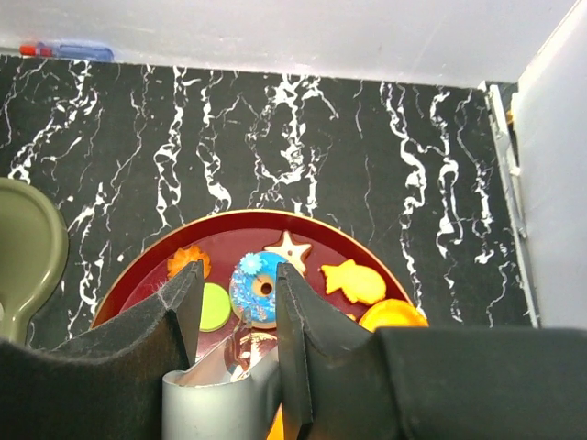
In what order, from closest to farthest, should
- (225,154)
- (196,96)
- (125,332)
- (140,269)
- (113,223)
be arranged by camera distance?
(125,332) → (140,269) → (113,223) → (225,154) → (196,96)

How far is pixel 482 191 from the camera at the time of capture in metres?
0.462

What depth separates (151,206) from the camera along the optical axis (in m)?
0.410

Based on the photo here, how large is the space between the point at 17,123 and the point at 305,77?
1.144 feet

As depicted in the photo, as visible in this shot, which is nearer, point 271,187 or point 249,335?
point 249,335

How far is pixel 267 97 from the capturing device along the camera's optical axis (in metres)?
0.486

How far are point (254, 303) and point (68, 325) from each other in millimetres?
331

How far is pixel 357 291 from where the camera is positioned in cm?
37.8

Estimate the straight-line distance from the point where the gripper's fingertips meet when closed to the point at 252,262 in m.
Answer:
0.222

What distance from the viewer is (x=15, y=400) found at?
0.093ft

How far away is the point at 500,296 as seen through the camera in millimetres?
411

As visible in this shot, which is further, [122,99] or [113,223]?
[122,99]

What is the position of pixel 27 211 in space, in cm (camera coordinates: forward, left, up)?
(38.3, 27.3, 0.9)

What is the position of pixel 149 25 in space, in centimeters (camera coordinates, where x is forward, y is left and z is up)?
(46.1, 17.1, 23.2)

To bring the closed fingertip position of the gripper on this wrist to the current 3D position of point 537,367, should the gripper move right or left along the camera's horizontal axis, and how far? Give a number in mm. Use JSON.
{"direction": "right", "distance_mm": 41}

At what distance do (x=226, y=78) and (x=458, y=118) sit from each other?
28.9cm

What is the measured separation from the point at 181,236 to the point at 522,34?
0.447m

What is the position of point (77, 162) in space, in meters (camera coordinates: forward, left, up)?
(0.421, 0.240, 0.064)

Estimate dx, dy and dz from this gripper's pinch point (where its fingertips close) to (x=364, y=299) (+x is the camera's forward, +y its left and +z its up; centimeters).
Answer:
(22.8, -8.6, -5.5)

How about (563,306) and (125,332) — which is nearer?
(125,332)

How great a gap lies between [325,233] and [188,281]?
0.297 m

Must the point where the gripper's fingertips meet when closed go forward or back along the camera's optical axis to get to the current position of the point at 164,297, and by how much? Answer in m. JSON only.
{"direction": "back", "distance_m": 0.052}

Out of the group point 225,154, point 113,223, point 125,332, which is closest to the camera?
point 125,332

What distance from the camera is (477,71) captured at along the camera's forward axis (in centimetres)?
51.9

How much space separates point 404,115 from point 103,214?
14.45 inches

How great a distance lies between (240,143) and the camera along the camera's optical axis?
455 millimetres

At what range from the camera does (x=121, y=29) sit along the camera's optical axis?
0.467 m
